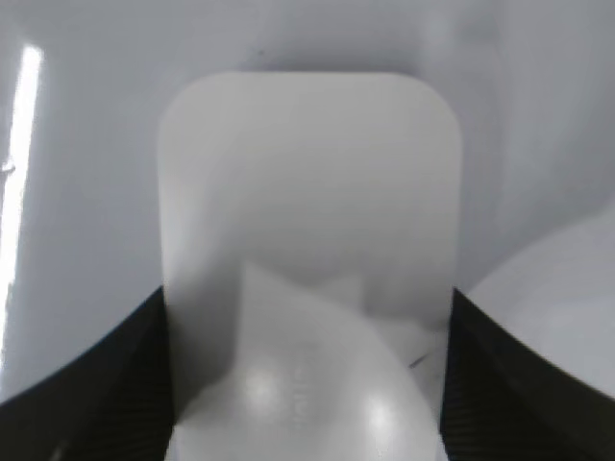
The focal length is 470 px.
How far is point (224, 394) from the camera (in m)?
0.105
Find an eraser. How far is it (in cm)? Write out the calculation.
Pixel: (307, 221)
Edges: (162, 266), (454, 266)
Span in the image = 454 − 162 = 292 px
Real span ≈ 6.1 cm
Distance = focal length × real span ÷ span in the image = 470 × 6.1 ÷ 292 = 9.8 cm
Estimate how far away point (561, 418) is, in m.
0.067
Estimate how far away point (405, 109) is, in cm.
9.5
